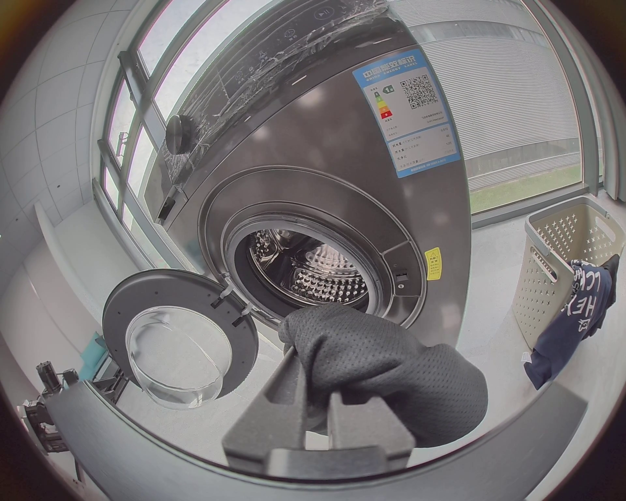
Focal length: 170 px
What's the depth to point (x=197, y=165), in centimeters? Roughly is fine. 20
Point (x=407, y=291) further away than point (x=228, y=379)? No.
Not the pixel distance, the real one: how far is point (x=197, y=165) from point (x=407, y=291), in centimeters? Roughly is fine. 37
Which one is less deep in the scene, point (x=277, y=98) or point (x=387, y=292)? point (x=277, y=98)
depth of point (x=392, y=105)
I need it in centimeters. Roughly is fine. 11
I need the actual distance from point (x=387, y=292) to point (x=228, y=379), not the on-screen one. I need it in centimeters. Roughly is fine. 53
